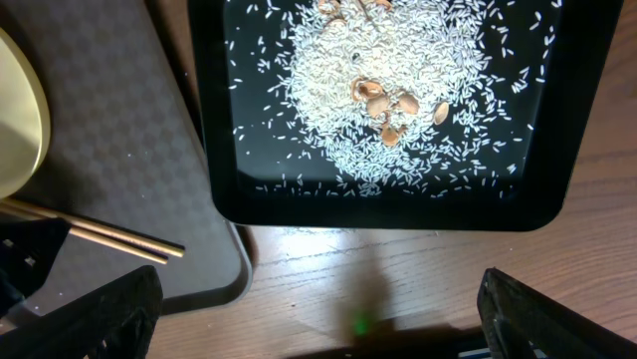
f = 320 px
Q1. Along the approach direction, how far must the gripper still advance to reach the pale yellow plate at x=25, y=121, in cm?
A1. 20.4

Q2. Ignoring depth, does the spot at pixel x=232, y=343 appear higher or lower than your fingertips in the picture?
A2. Lower.

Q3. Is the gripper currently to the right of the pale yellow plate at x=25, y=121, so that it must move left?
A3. Yes.

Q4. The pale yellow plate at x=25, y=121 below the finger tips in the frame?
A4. No.

